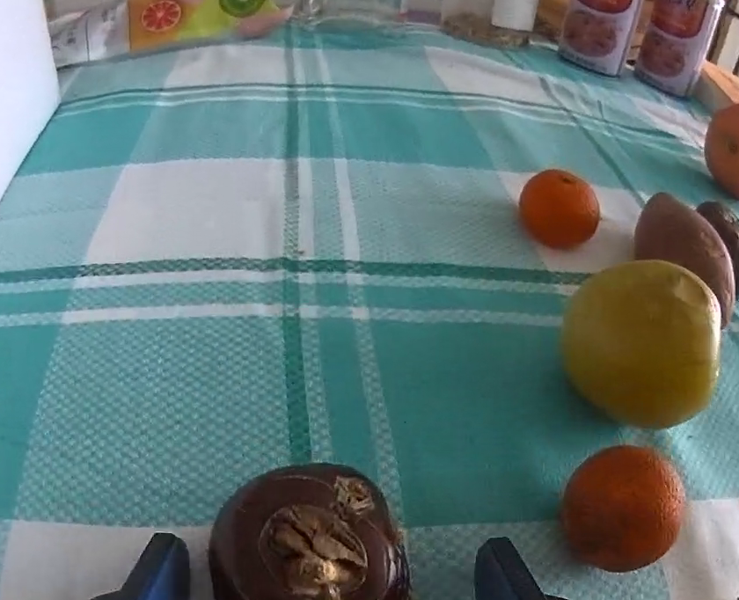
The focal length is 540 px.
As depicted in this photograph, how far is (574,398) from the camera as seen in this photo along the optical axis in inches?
6.29

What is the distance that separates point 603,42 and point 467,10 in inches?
4.72

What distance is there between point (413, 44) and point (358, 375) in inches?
13.03

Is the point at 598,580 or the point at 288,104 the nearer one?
the point at 598,580

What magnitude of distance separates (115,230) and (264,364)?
3.67 inches

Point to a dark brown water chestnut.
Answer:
[308, 581]

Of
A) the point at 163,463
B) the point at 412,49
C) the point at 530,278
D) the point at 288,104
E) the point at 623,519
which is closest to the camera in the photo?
the point at 623,519

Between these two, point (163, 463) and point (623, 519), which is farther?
point (163, 463)

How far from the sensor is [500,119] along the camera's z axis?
30.7cm

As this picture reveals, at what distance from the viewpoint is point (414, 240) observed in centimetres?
20.7

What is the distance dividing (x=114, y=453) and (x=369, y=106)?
9.32 inches

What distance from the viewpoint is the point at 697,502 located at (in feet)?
0.44

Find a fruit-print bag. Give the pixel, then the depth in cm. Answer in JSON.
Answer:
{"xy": [196, 9], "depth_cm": 35.1}

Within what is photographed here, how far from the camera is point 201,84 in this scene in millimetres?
310

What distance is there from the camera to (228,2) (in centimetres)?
35.7

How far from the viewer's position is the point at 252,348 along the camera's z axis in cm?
16.0

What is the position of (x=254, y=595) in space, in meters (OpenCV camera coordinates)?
(-0.021, 0.055, 0.089)

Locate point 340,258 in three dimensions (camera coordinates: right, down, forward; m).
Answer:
(-0.010, -0.015, 0.195)

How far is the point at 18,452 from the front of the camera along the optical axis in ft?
0.41
